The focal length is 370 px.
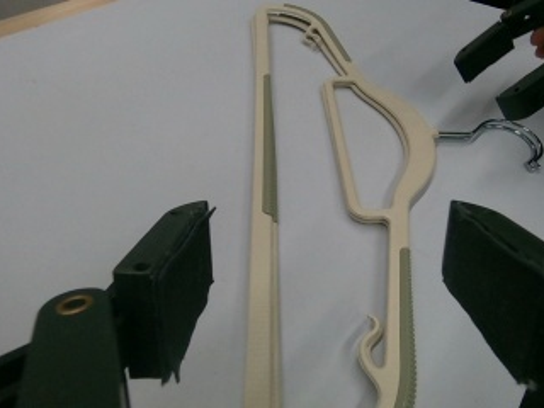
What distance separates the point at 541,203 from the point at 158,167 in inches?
9.86

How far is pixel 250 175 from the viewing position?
0.244 m

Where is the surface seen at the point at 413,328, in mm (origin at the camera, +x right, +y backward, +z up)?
(68, -174, -60)

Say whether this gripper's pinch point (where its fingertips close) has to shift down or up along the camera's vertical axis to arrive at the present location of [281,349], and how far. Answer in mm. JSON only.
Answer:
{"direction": "down", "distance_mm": 60}

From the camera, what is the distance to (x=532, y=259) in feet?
0.222

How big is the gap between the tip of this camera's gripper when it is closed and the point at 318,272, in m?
0.089

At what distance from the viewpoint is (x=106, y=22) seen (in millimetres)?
391

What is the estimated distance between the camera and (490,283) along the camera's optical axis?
7.8cm

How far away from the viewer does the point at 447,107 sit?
0.293 meters

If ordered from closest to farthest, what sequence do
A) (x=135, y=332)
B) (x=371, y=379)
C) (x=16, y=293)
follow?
(x=135, y=332), (x=371, y=379), (x=16, y=293)

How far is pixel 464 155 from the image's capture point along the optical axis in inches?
10.10

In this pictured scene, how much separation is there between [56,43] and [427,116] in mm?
348

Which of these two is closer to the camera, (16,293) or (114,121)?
(16,293)

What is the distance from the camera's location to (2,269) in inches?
7.88

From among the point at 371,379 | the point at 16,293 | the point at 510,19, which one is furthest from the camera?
the point at 510,19

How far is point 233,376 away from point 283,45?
306 millimetres

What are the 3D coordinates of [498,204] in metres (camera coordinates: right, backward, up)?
(0.145, -0.227, 0.000)

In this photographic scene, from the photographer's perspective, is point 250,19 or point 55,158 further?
point 250,19

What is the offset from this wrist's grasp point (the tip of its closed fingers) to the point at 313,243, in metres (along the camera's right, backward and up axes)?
(0.009, -0.096, -0.015)

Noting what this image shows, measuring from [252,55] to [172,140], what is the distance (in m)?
0.134

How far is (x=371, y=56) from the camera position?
1.136ft

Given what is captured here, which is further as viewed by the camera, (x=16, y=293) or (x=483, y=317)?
(x=16, y=293)

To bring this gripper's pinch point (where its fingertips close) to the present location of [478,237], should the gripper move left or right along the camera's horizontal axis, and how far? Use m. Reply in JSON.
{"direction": "right", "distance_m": 0.033}

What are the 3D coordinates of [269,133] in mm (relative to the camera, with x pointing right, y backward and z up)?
(-2, -270, 52)

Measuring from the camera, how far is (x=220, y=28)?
1.257 ft

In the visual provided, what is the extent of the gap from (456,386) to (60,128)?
29.9 cm

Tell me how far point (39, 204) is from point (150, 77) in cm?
14.9
